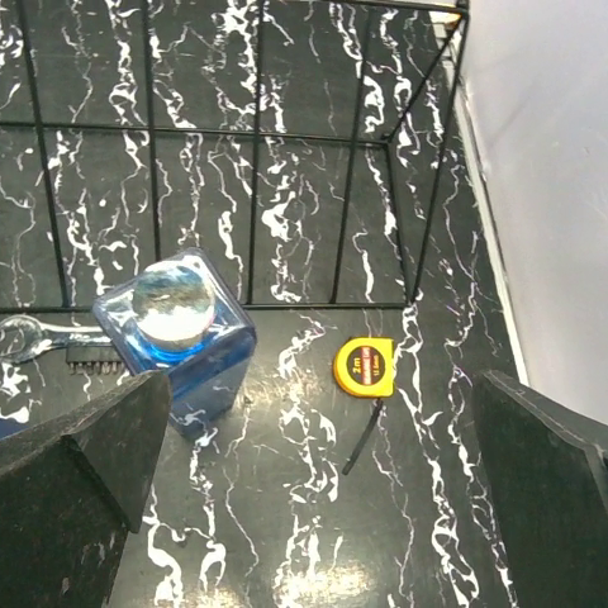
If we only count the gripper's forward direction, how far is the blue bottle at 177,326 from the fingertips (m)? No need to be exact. 0.06
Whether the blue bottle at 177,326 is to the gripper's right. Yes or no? No
